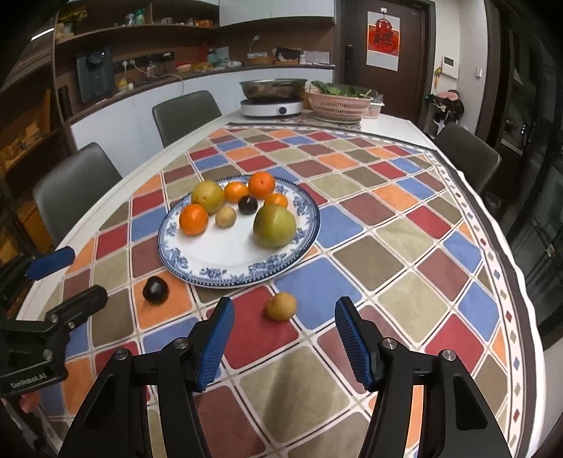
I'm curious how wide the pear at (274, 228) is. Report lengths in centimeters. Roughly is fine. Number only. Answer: 5
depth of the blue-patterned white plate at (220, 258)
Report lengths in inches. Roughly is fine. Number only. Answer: 9
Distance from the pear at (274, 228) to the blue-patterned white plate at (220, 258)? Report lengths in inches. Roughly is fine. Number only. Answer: 3
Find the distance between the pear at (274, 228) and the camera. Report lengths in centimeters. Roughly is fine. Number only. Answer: 22
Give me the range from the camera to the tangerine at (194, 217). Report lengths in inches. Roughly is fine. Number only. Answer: 10
